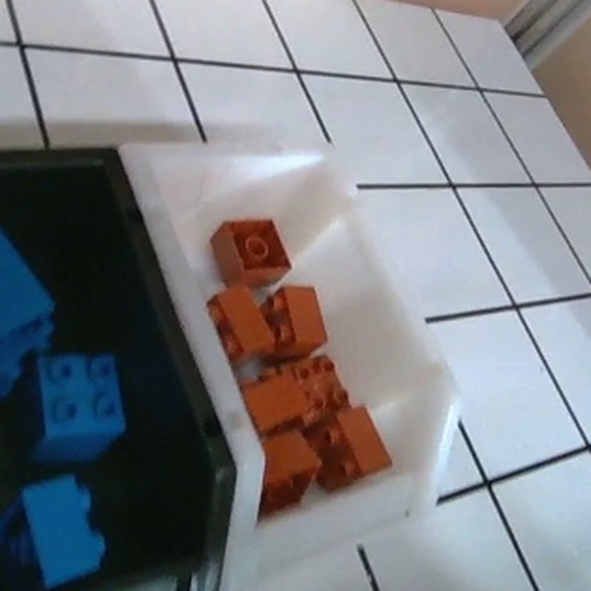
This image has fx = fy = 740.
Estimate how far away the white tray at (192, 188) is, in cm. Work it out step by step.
Physical size ~ 17.7 cm
Edges: (262, 151), (349, 543)
Size in pixels = sqrt((349 - 262)**2 + (543 - 151)**2) = 402 px
Depth = focal length * physical size / size in pixels = 740 * 17.7 / 402 = 32.6 cm
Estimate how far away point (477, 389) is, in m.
0.45
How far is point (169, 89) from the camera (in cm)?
45.9
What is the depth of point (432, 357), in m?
0.33
